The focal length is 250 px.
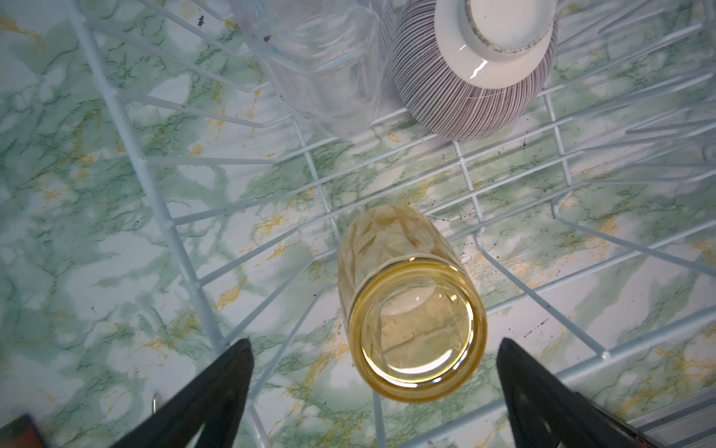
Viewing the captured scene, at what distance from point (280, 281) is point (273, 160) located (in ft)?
0.324

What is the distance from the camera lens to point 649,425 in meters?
0.251

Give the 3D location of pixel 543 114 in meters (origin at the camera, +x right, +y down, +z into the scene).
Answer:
(0.150, -0.077, 0.223)

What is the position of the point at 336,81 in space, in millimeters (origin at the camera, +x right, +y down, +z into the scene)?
(-18, -54, 116)

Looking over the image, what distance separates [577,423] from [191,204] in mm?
259

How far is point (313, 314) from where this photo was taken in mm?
225

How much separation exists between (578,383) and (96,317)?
1.449 feet

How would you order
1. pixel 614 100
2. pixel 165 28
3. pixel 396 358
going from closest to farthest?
pixel 396 358 → pixel 165 28 → pixel 614 100

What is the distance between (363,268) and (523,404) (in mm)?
72

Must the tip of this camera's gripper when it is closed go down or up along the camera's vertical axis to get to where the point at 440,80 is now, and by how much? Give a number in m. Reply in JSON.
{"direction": "up", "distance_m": 0.124}

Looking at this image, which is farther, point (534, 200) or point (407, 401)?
point (534, 200)

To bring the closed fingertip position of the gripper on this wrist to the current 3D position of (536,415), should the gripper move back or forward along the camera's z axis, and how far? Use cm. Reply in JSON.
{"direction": "back", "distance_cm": 1.8}

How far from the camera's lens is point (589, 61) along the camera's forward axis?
0.725 feet

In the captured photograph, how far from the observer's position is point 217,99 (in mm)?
207

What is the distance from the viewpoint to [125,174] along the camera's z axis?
0.208 meters

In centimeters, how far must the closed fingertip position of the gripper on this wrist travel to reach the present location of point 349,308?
2.1

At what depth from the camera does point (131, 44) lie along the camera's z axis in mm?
201

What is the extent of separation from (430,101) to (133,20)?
24.3 centimetres

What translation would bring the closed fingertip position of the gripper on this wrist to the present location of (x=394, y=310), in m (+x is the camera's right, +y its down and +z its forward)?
(0.010, -0.009, 0.016)

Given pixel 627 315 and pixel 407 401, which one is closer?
pixel 407 401

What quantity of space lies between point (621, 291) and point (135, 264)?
0.441m

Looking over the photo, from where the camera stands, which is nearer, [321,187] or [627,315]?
[321,187]

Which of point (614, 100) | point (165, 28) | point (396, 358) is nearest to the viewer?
point (396, 358)

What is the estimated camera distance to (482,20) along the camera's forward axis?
132 mm

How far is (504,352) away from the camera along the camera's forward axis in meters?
0.092

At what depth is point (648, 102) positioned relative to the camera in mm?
227

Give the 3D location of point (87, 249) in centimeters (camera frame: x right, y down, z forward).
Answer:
(-24.1, 3.4, 21.1)
